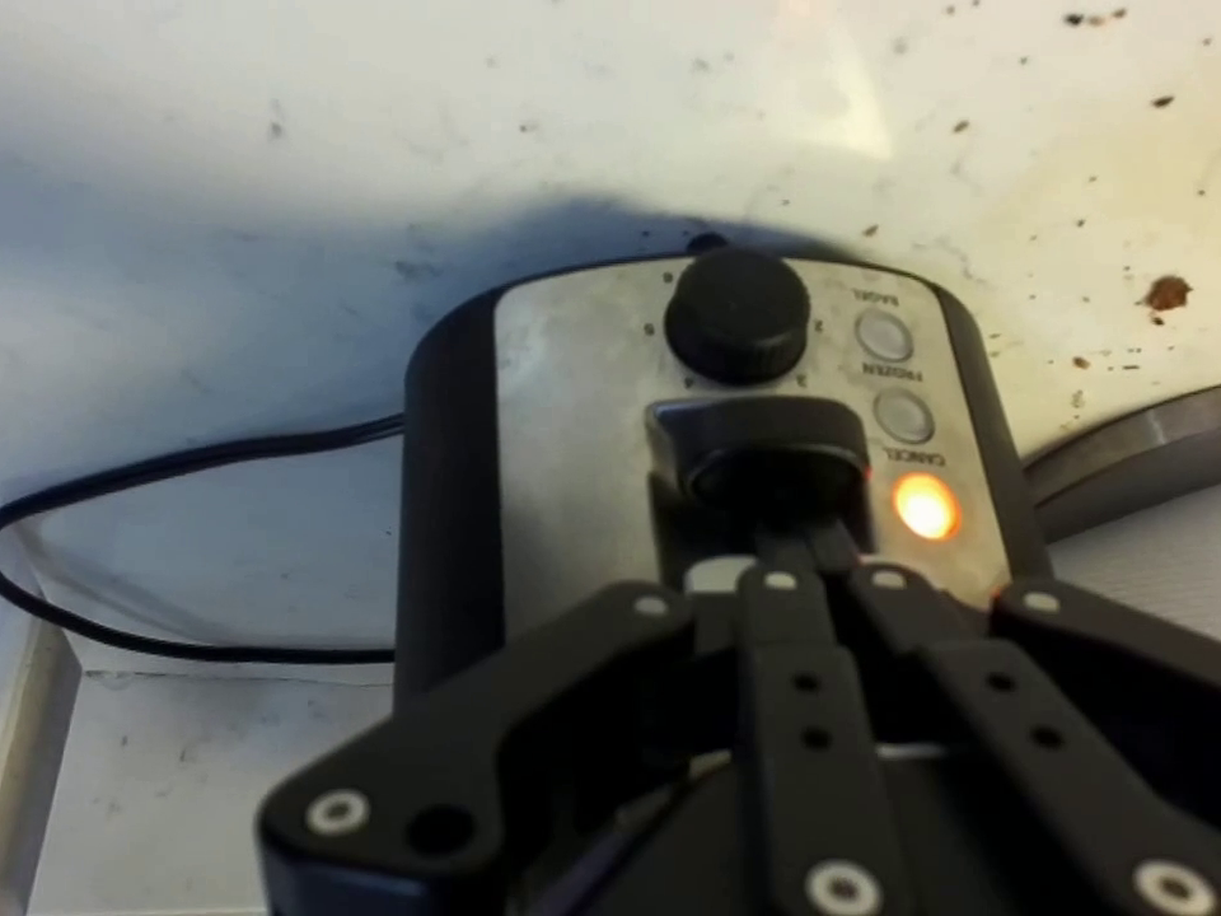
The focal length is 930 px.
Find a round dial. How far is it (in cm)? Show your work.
Location: (738, 318)
Opposite edges: (670, 300), (807, 335)
Span in the image = √((807 − 670)² + (335 − 300)²) = 141 px
Real span ≈ 2.8 cm
Distance from the camera = focal length × real span / span in the image = 930 × 2.8 / 141 = 18.5 cm
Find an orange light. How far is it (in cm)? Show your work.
Location: (926, 508)
Opposite edges: (903, 475), (950, 538)
Span in the image = √((950 − 903)² + (538 − 475)²) = 79 px
Real span ≈ 1.5 cm
Distance from the camera = focal length × real span / span in the image = 930 × 1.5 / 79 = 17.7 cm
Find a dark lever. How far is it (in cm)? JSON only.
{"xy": [761, 433], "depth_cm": 16.9}
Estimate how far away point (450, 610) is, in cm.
18.1
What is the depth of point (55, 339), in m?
0.242
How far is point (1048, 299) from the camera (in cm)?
25.2
